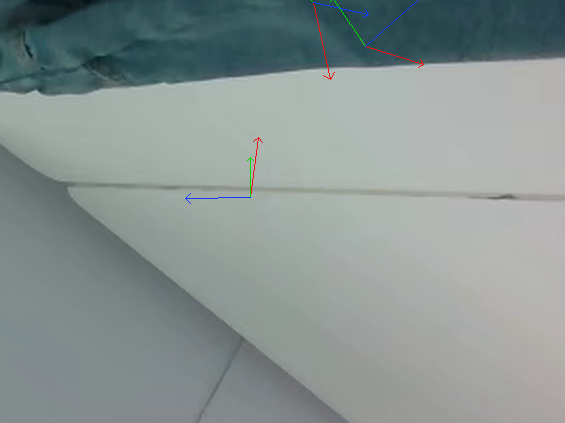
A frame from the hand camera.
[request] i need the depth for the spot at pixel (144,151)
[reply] about 745mm
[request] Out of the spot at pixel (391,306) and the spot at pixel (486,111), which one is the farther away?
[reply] the spot at pixel (391,306)
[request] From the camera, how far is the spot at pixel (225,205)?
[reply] about 760mm
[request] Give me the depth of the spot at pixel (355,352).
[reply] about 914mm
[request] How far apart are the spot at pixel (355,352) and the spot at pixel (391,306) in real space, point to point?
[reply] about 149mm
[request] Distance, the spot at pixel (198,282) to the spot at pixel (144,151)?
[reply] about 241mm
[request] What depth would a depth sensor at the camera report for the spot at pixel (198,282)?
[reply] about 964mm
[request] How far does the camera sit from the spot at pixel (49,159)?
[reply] about 871mm
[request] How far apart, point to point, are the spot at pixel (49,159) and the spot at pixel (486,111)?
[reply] about 459mm
